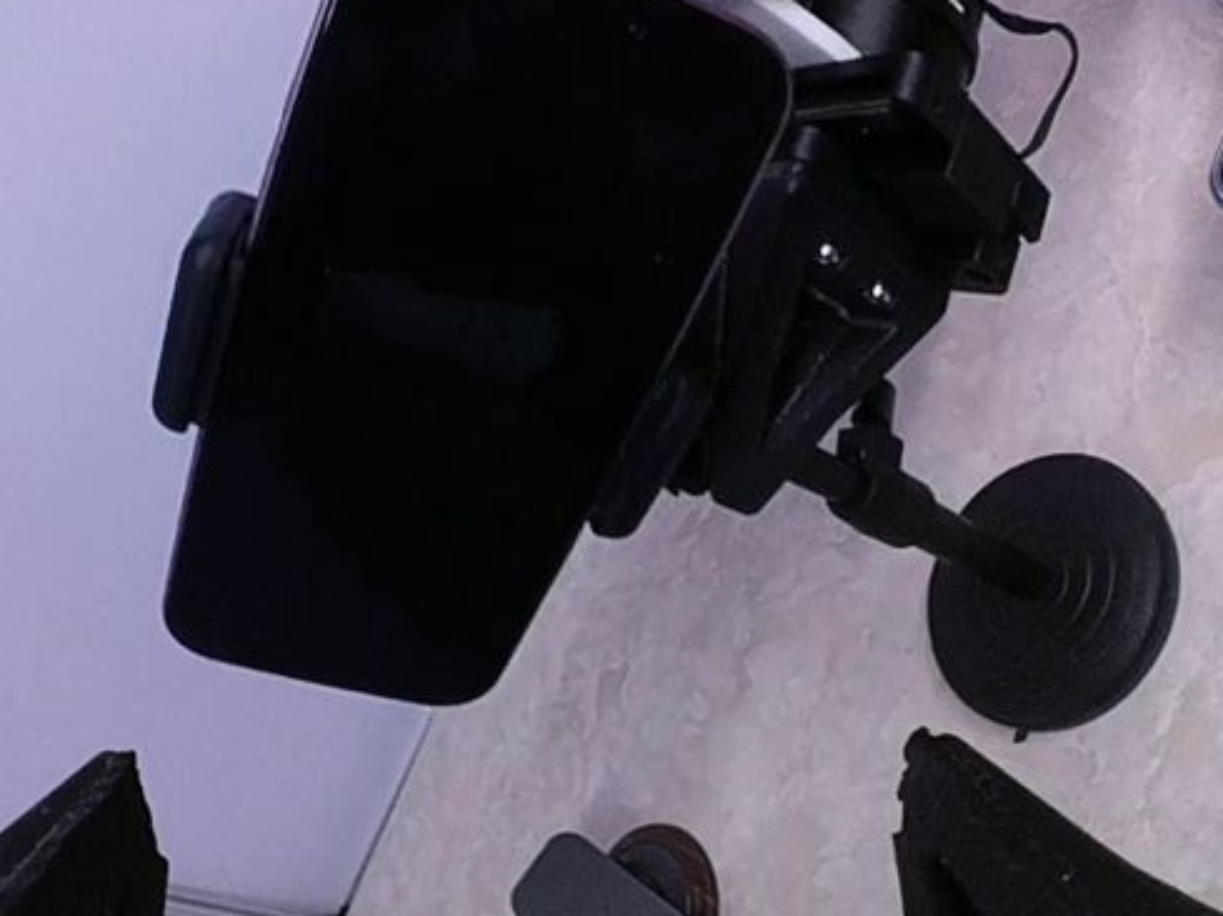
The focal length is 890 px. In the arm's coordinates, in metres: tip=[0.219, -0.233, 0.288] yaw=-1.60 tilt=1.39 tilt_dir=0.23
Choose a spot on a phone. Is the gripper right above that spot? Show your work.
Phone: pixel (526, 138)
Spot straight below the gripper: (1194, 846)
Error right in the picture ~ 0.036 m, after correcting for the viewing angle (in raw pixels, the point is left of the landing spot)
Error up in the picture ~ 0.073 m
Picture right, in the arm's axes = (cos(yaw), sin(yaw)) = (cos(-1.60), sin(-1.60)) = (-0.029, -1.000)
Picture up, in the arm's axes = (-sin(yaw), cos(yaw)) = (1.000, -0.029)
Move = error right * picture right + error up * picture up = 0.036 * (-0.029, -1.000) + 0.073 * (1.000, -0.029) = (0.072, -0.038) m
Target = tip + move = (0.219, -0.233) + (0.072, -0.038) = (0.291, -0.271) m
Length of the move = sqrt(0.072**2 + (-0.038)**2) = 0.081 m
Lined up (within 0.02 m)? 0.081 >= 0.02, so no
